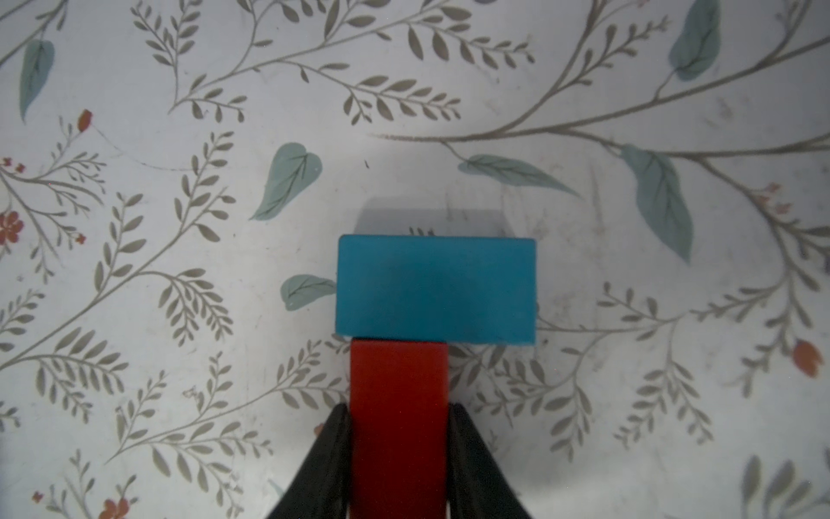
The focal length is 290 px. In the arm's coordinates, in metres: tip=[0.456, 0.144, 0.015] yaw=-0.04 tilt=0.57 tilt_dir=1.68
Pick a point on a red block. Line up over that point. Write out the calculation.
Red block: pixel (399, 404)
Where the gripper would land: (404, 420)
Offset right in the picture ≈ 0.000 m
Offset up in the picture ≈ 0.010 m
Picture right, in the arm's axes = (cos(yaw), sin(yaw)) = (cos(-0.04), sin(-0.04)) = (0.999, -0.040)
Picture up, in the arm's axes = (-sin(yaw), cos(yaw)) = (0.040, 0.999)
Move = offset right * picture right + offset up * picture up = 0.000 * (0.999, -0.040) + 0.010 * (0.040, 0.999) = (0.000, 0.010) m
New position = tip + move = (0.456, 0.144) + (0.000, 0.010) = (0.456, 0.154) m
Distance to move = sqrt(0.000^2 + 0.010^2) = 0.010 m
Lined up already (within 0.02 m)? 0.010 < 0.02, so yes
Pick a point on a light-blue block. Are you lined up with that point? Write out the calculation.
Light-blue block: pixel (433, 289)
Where the gripper would land: (404, 420)
Offset right in the picture ≈ 0.009 m
Offset up in the picture ≈ 0.040 m
Picture right, in the arm's axes = (cos(yaw), sin(yaw)) = (cos(-0.04), sin(-0.04)) = (0.999, -0.040)
Picture up, in the arm's axes = (-sin(yaw), cos(yaw)) = (0.040, 0.999)
Move = offset right * picture right + offset up * picture up = 0.009 * (0.999, -0.040) + 0.040 * (0.040, 0.999) = (0.011, 0.040) m
New position = tip + move = (0.456, 0.144) + (0.011, 0.040) = (0.467, 0.184) m
Distance to move = sqrt(0.011^2 + 0.040^2) = 0.041 m
Lined up (within 0.02 m)? 0.041 >= 0.02, so no
